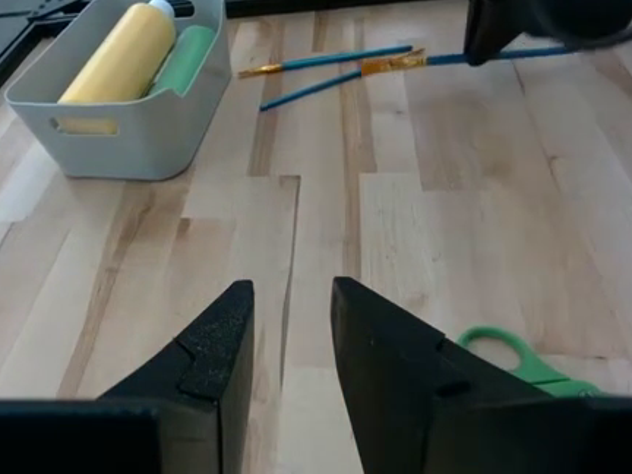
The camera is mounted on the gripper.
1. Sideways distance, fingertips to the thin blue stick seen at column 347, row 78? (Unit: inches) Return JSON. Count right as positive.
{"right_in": 3.2}
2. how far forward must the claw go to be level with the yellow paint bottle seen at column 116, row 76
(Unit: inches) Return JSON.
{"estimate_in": 11.5}
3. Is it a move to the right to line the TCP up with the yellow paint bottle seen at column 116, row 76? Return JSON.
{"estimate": false}
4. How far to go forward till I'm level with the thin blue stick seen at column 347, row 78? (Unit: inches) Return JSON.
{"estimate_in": 14.4}
